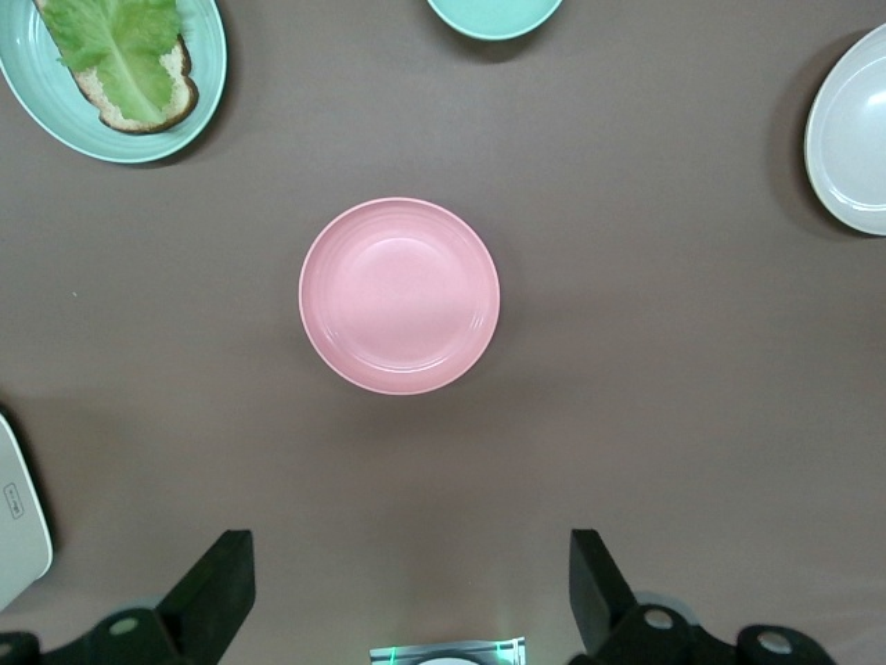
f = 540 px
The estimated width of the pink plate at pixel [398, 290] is 19.7 centimetres.
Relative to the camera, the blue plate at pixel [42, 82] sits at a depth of 48.3 centimetres.
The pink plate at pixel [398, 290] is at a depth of 54.8 centimetres.
